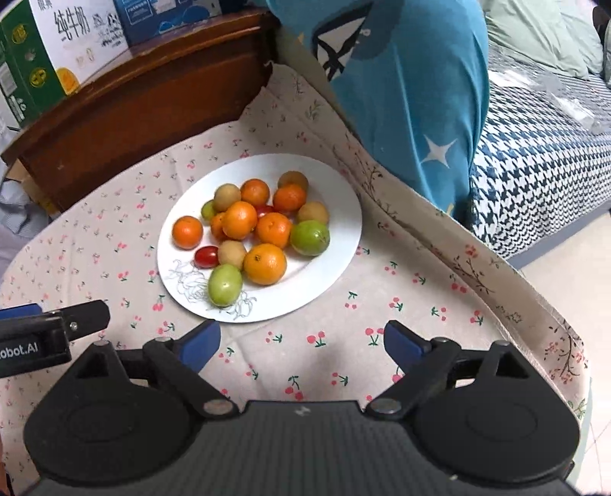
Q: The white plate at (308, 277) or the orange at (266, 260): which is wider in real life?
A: The white plate
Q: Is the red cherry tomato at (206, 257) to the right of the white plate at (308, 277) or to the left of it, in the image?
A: Left
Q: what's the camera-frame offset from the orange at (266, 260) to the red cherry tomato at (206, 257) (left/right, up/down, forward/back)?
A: 5.7 cm left, 0.3 cm up and 2.6 cm forward
